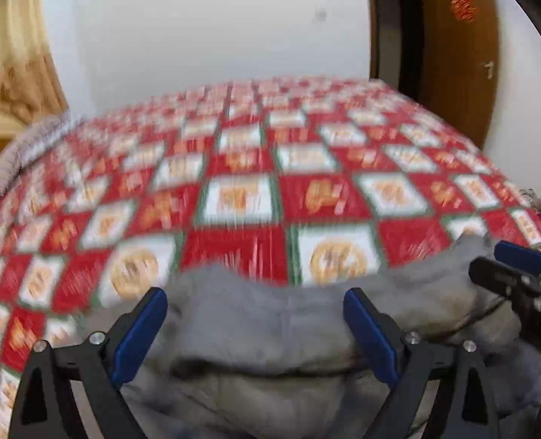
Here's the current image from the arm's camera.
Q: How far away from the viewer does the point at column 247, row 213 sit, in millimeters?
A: 243
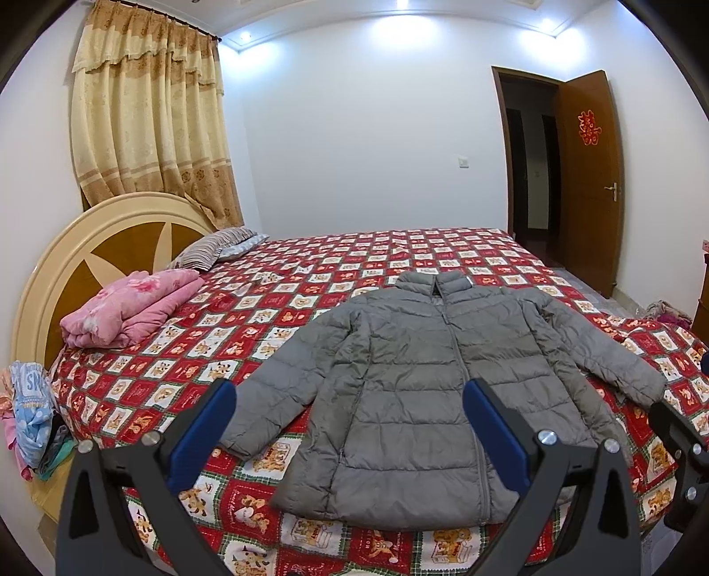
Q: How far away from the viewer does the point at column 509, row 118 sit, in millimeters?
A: 2803
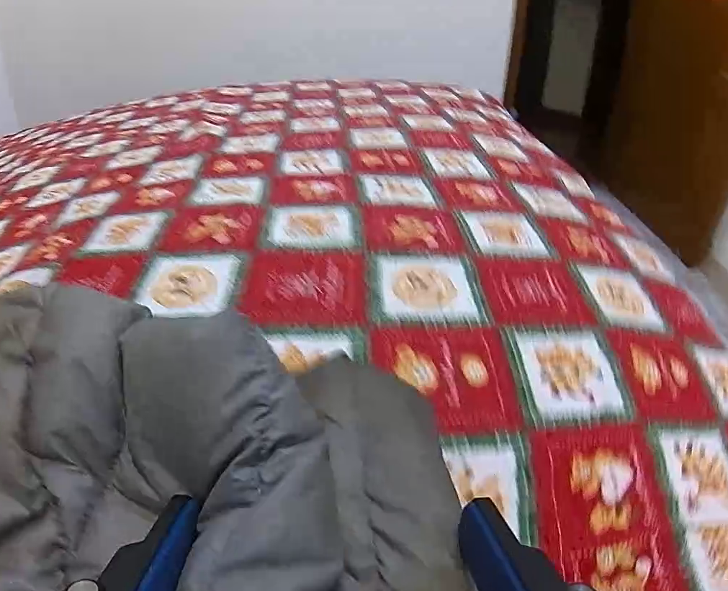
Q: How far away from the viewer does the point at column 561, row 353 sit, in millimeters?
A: 302
